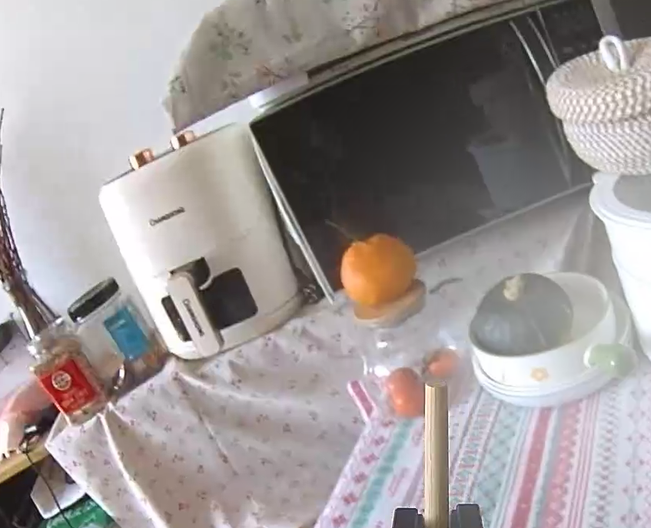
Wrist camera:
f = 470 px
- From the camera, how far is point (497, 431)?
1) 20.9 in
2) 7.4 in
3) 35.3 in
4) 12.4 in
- 1
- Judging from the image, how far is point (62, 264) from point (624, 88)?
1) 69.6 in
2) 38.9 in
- 2
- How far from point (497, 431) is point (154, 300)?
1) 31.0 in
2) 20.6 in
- 2
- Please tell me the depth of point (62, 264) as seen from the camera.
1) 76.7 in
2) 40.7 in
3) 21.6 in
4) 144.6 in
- 2
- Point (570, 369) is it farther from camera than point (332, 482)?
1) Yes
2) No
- 2
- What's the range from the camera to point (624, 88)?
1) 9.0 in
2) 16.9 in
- 2
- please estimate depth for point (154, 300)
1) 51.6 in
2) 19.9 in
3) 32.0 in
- 3
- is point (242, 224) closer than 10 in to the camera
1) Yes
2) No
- 2
